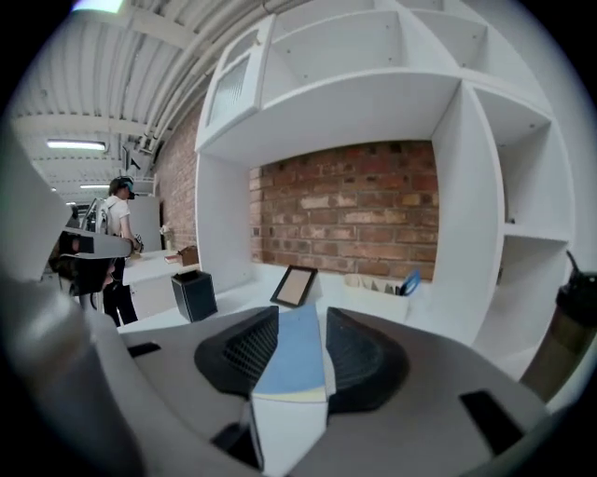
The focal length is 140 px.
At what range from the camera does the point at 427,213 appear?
352mm

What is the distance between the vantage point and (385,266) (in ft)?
1.410

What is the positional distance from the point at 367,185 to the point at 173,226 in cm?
195.3

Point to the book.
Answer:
(297, 359)

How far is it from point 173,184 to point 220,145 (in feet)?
5.224

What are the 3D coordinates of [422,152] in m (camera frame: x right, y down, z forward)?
(0.393, -0.282, 0.331)

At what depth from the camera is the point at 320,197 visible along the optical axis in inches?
20.19

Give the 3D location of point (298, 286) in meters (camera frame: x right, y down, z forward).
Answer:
(-0.008, 0.152, 0.431)

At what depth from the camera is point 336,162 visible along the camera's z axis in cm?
46.8

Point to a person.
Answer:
[117, 200]

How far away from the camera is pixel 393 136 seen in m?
0.306

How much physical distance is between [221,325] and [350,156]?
1.811 feet

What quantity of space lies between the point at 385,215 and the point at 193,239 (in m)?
1.382

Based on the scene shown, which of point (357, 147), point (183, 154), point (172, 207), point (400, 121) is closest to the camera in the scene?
point (400, 121)

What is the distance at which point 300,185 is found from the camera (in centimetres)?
54.4

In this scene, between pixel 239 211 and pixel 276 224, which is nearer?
pixel 239 211

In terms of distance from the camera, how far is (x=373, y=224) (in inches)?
17.23

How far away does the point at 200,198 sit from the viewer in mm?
396

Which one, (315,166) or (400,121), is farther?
(315,166)
